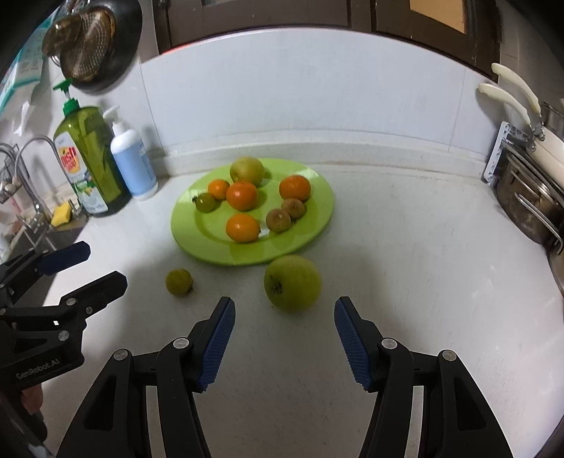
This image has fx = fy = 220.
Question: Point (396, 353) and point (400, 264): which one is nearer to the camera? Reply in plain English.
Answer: Point (396, 353) is nearer the lens.

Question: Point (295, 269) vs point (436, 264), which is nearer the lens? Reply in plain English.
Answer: Point (295, 269) is closer.

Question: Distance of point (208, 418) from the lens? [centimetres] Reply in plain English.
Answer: The camera is 11.9 cm from point (208, 418).

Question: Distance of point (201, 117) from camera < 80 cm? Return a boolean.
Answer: True

